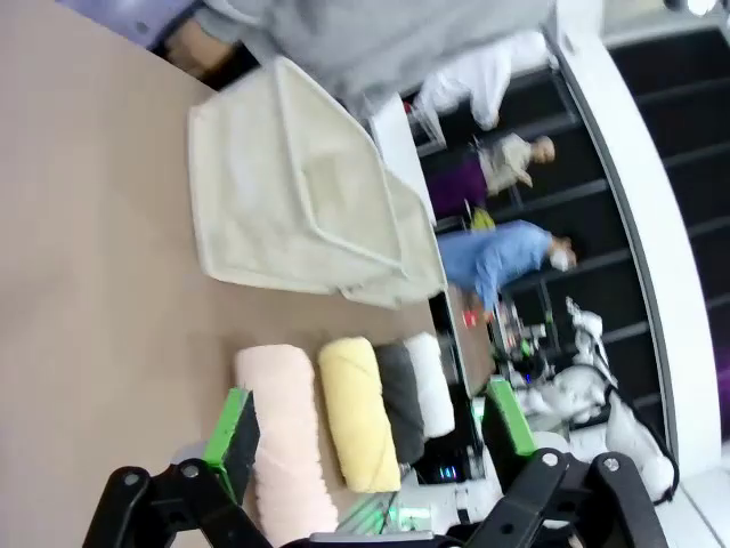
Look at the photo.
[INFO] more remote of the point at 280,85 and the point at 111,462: the point at 280,85
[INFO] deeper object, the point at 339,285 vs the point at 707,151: the point at 707,151
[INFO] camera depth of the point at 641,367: 3.48 metres
